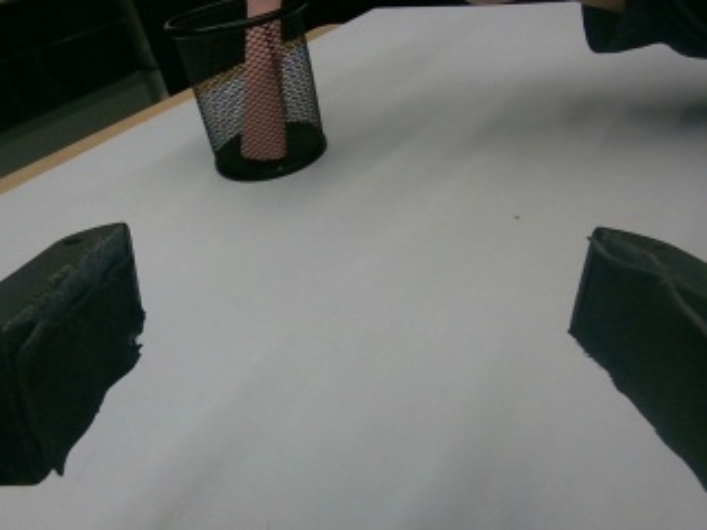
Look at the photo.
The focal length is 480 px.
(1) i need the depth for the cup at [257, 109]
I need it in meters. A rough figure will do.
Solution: 0.30 m
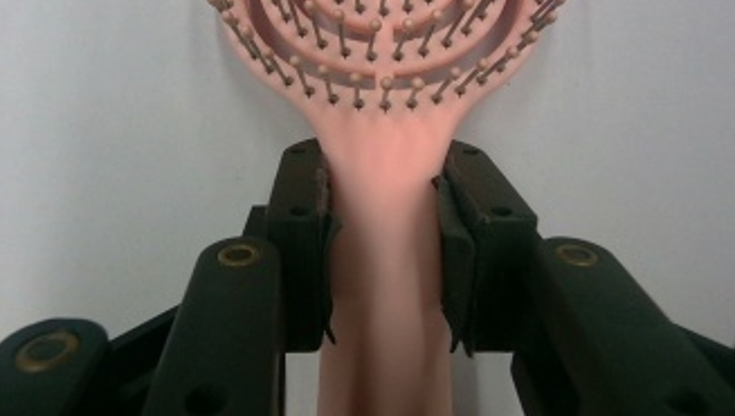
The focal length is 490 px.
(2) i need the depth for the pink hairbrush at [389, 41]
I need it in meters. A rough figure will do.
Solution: 0.09 m
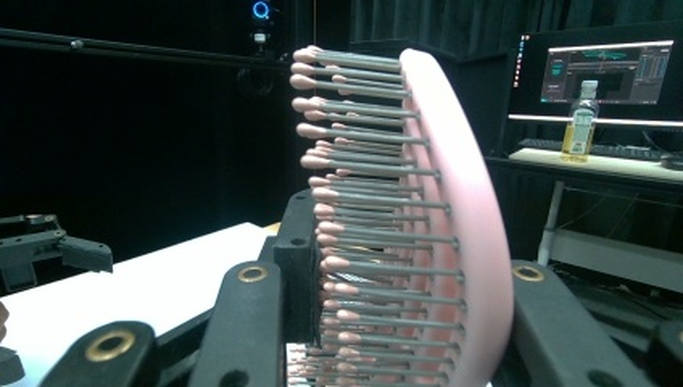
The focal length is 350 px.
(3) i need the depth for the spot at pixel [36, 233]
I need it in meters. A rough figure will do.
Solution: 0.28 m
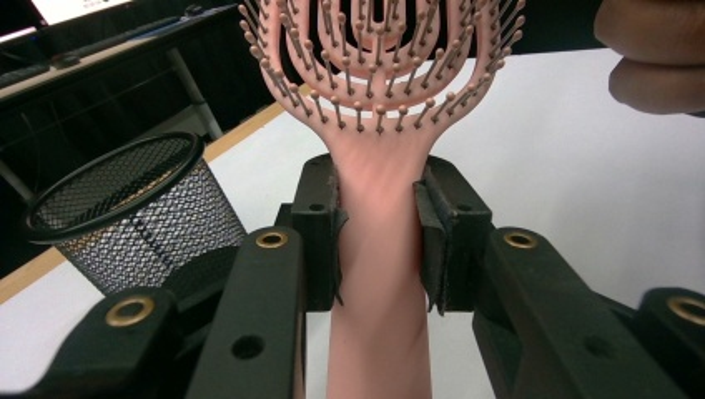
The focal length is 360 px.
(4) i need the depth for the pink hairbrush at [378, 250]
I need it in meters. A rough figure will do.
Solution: 0.09 m
